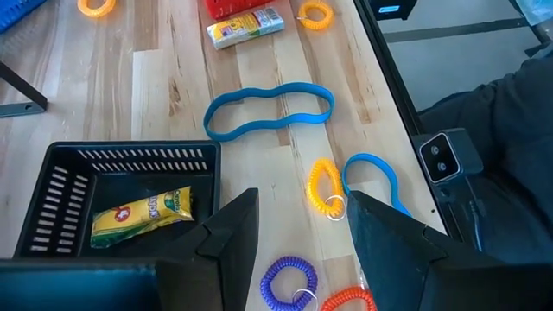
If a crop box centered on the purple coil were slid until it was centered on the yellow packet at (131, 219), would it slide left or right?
left
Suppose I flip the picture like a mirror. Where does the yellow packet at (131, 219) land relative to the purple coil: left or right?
right
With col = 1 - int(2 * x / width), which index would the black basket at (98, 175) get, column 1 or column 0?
column 1
